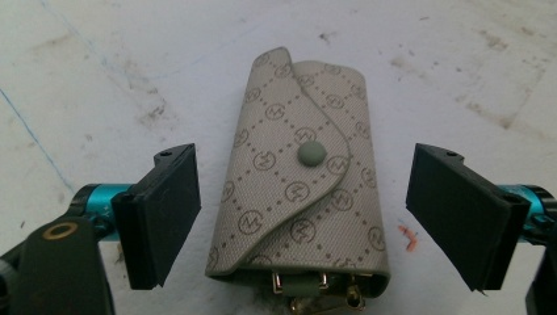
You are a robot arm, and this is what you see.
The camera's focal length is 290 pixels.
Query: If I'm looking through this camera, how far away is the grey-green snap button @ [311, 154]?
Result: It's about 101 mm away.
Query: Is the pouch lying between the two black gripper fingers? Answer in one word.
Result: Yes
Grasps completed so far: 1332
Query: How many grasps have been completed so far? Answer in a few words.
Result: 1332 grasps
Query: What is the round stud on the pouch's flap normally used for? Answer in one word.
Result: Fastening
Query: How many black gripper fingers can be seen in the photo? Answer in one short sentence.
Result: There are two black gripper fingers.
